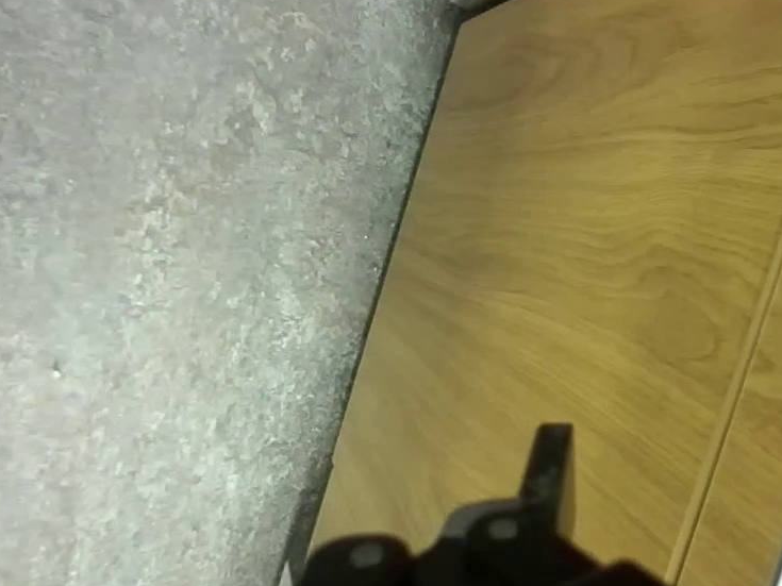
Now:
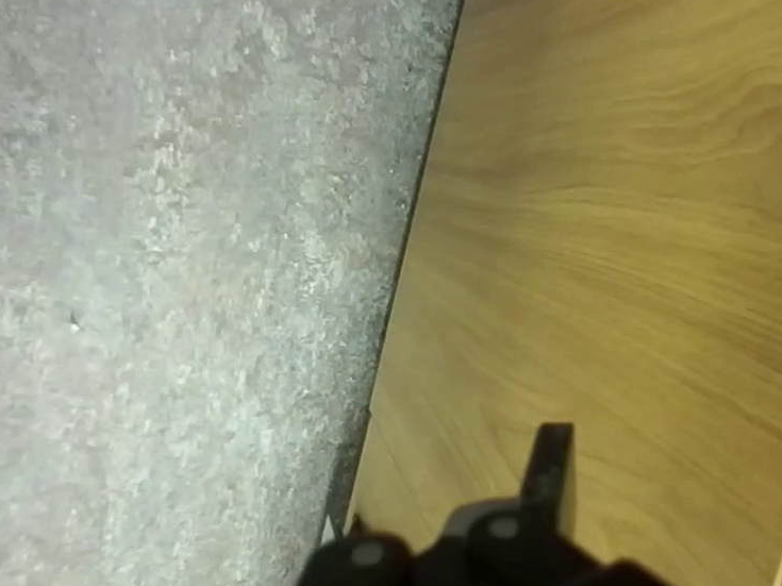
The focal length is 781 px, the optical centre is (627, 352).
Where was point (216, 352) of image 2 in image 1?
[189, 400]
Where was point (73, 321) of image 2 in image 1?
[56, 368]
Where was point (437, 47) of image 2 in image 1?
[415, 126]
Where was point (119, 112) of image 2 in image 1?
[114, 178]
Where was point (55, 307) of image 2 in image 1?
[40, 355]
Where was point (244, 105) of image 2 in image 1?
[231, 174]
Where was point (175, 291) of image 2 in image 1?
[154, 343]
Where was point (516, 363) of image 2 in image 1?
[461, 440]
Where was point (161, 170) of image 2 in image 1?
[149, 231]
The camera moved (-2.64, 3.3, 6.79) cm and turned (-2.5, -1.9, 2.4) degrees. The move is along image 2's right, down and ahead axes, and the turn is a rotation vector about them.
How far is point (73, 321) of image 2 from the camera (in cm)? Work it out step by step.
Match in image 1: (56, 368)
Lens distortion: small
With the camera's turn undone = (56, 368) rotated by (2.5, 1.9, -2.4) degrees = (96, 357)
Disparity in y = 357 - 321 = 36 px
Pixels from centre = 357 - 352 = 5 px
Depth = (focal length * move down - pixels from centre * move ahead) / disparity = (781 * 3.3 - 5 * 6.79) / 36 = (2577.3 - 33.95) / 36 = 2543.35 / 36 = 70.6 cm
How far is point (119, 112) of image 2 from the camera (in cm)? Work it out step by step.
Match in image 1: (114, 178)
Lens distortion: small
With the camera's turn undone = (114, 178) rotated by (2.5, 1.9, -2.4) degrees = (138, 167)
Disparity in y = 167 - 112 = 55 px
Pixels from centre = 167 - 352 = -185 px
Depth = (focal length * move down - pixels from centre * move ahead) / disparity = (781 * 3.3 - (-185) * 6.79) / 55 = (2577.3 - (-1256.15)) / 55 = 3833.45 / 55 = 69.7 cm
